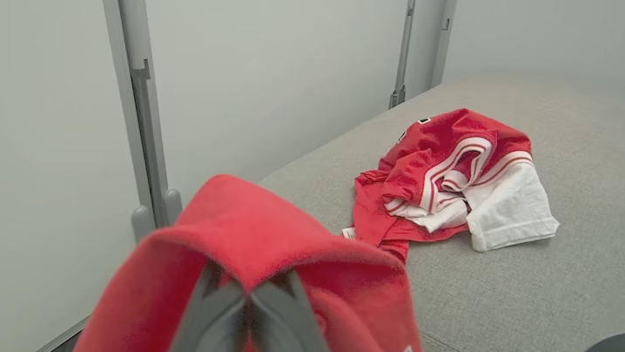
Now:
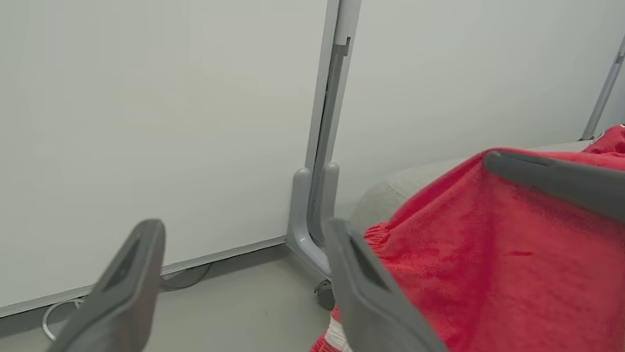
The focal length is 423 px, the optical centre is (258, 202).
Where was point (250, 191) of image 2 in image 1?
[84, 252]
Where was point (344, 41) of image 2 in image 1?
[141, 64]
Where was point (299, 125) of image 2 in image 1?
[118, 166]
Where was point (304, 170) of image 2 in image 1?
[141, 208]
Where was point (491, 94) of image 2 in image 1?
[308, 75]
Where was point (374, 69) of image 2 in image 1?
[184, 84]
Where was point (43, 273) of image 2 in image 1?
out of view
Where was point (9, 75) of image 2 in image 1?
out of view
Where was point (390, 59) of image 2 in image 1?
[198, 70]
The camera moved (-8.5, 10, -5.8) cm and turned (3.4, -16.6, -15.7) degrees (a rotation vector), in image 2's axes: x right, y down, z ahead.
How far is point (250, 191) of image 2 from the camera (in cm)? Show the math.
Same point in image 1: (84, 252)
Lens distortion: small
With the camera's turn undone = (84, 252) rotated by (-3.4, 16.6, 15.7) degrees = (204, 243)
Shift in y = 243 - 191 = 52 px
Pixels from centre = 243 - 202 = 41 px
Depth = (focal length * move down - pixels from centre * move ahead) / shift = (423 * 10 - 41 * (-5.8)) / 52 = (4230 - (-237.8)) / 52 = 4467.8 / 52 = 85.9 cm
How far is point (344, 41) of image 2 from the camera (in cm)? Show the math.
Same point in image 1: (141, 64)
Lens distortion: small
With the camera's turn undone = (141, 64) rotated by (-3.4, 16.6, 15.7) degrees = (302, 85)
Shift in y = 85 - 41 = 44 px
Pixels from centre = 85 - 202 = -117 px
Depth = (focal length * move down - pixels from centre * move ahead) / shift = (423 * 10 - (-117) * (-5.8)) / 44 = (4230 - 678.6) / 44 = 3551.4 / 44 = 80.7 cm
